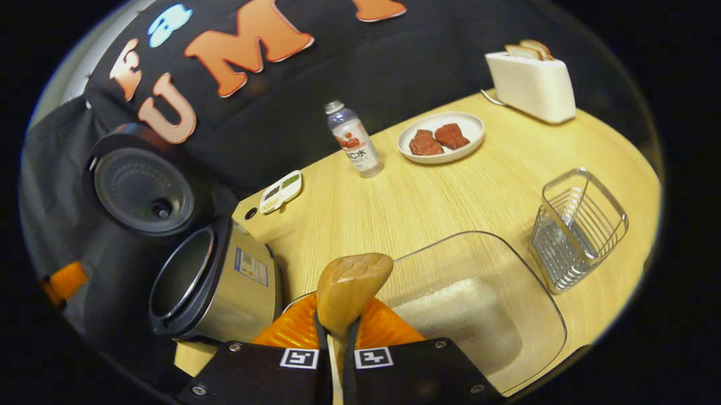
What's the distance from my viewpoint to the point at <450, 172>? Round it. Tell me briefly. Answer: About 38 cm from the camera.
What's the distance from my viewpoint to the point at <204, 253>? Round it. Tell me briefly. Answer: About 21 cm from the camera.
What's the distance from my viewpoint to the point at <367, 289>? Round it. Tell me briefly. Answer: About 9 cm from the camera.
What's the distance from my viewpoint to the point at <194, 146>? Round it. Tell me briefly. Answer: About 64 cm from the camera.
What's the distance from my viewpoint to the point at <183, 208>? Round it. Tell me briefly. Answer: About 26 cm from the camera.
